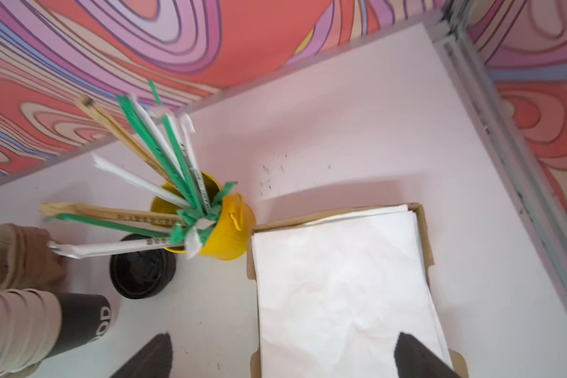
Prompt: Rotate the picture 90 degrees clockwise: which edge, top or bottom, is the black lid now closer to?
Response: top

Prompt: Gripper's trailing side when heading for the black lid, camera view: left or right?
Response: right

